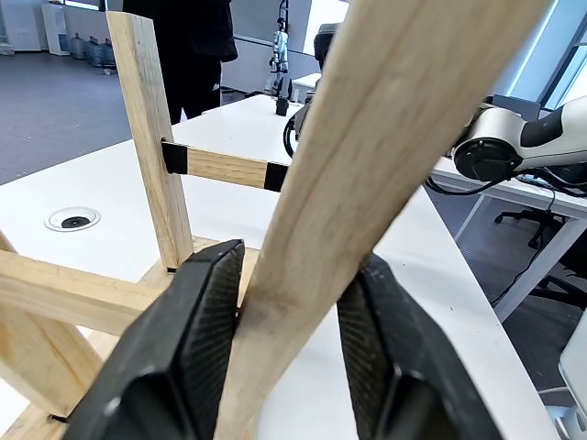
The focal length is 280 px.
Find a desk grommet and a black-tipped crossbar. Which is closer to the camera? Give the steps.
Desk grommet: at (72, 218), depth ≈ 35.9 cm
Black-tipped crossbar: at (224, 166), depth ≈ 21.4 cm
Comparison: 21.4 < 35.9
Answer: black-tipped crossbar
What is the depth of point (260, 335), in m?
0.088
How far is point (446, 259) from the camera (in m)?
0.442
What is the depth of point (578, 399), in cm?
23.2
